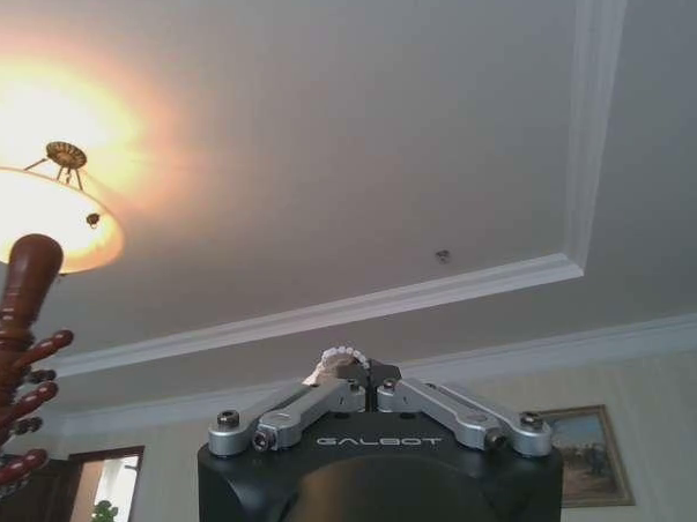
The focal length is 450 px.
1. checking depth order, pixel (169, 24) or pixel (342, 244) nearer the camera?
pixel (169, 24)
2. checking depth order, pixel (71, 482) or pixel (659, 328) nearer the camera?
pixel (659, 328)
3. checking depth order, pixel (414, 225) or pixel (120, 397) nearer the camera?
pixel (414, 225)
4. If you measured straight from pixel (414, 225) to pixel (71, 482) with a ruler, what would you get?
approx. 14.2 ft
